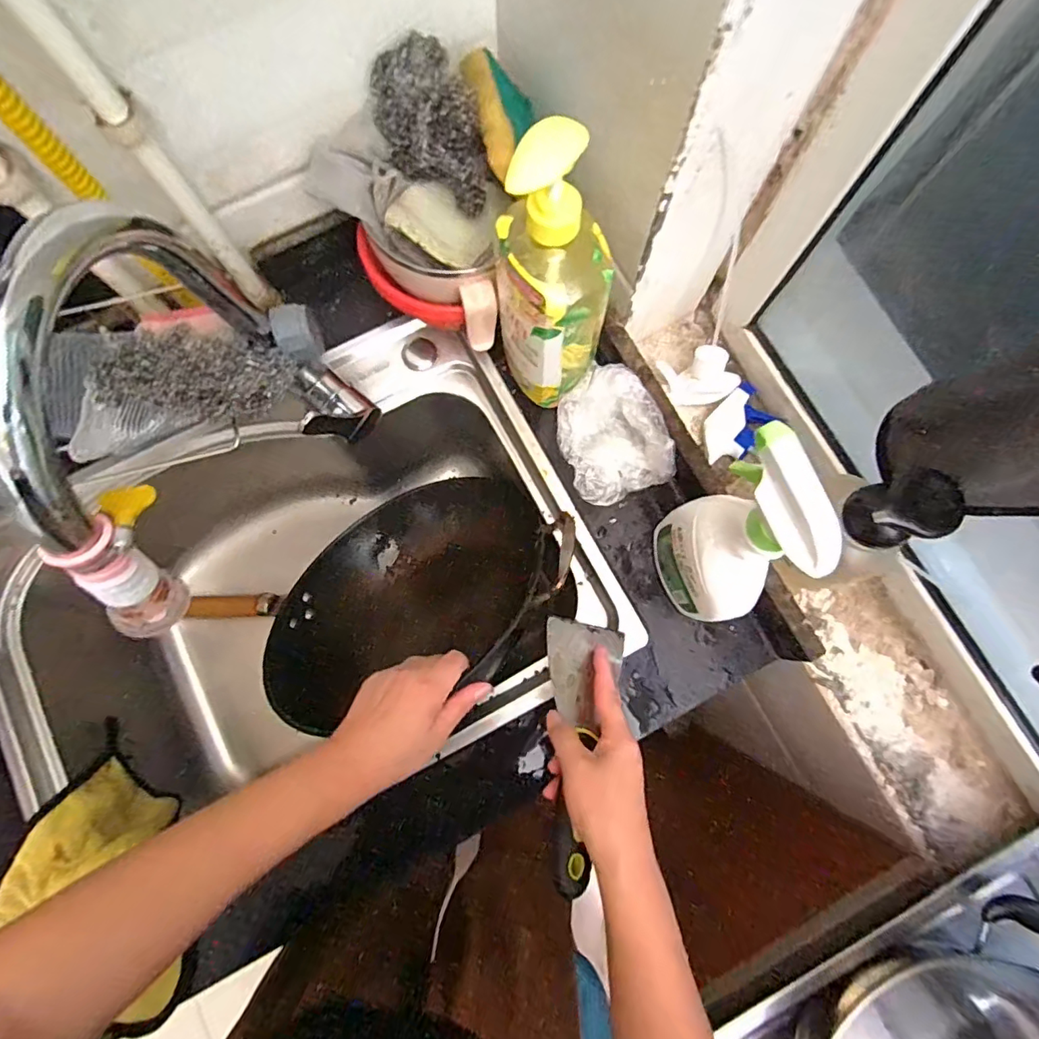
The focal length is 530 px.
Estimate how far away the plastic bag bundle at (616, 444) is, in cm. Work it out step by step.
Edges: (593, 364), (645, 489)
True size ≈ 13.2 cm
Size in pixels = √((645 - 593)² + (489 - 364)²) = 135 px
Depth = focal length · true size / size in pixels = 530 · 13.2 / 135 = 51.8 cm
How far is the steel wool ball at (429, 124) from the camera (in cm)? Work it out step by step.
Edges: (403, 37), (474, 217)
True size ≈ 16.4 cm
Size in pixels = √((474 - 403)² + (217 - 37)²) = 193 px
Depth = focal length · true size / size in pixels = 530 · 16.4 / 193 = 45.0 cm
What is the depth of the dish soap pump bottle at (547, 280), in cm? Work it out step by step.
Edges: (552, 116), (552, 409)
True size ≈ 23.6 cm
Size in pixels = 409 - 116 = 293 px
Depth = focal length · true size / size in pixels = 530 · 23.6 / 293 = 42.7 cm
